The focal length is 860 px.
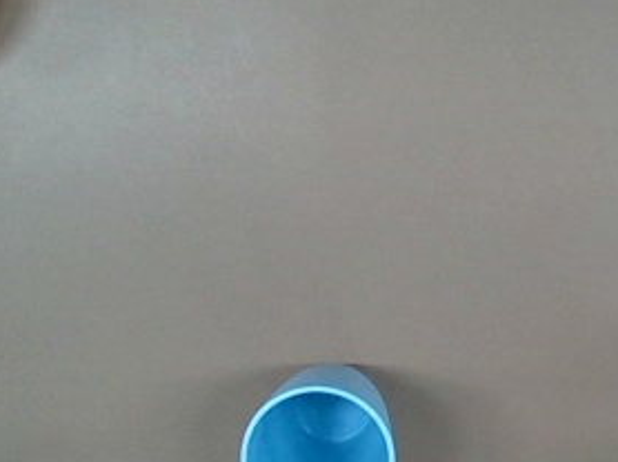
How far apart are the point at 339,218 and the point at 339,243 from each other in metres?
0.01

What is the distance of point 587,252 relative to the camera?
0.51 metres

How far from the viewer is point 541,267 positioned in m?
0.51

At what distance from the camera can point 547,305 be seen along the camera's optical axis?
20.18 inches

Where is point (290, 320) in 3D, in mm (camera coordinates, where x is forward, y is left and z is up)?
(539, 11, -56)

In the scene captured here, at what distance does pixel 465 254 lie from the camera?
0.52 m

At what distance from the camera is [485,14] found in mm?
506

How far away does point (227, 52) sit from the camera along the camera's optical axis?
53.2cm

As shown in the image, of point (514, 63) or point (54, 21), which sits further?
point (54, 21)

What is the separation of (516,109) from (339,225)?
127 millimetres

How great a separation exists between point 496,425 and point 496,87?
207 millimetres

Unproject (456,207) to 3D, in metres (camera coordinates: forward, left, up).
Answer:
(0.517, -0.090, 0.014)

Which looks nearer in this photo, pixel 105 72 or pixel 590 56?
pixel 590 56

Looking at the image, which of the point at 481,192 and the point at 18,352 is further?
the point at 18,352

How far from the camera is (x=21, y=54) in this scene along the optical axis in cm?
55.1

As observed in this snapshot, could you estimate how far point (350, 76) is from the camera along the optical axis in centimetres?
52.1

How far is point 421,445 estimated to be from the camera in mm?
532

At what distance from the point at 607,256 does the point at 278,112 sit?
21.6cm

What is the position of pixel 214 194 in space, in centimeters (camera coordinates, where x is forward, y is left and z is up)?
(54.0, 5.6, 2.1)

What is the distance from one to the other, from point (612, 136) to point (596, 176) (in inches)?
0.99

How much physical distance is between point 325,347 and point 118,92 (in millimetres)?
198
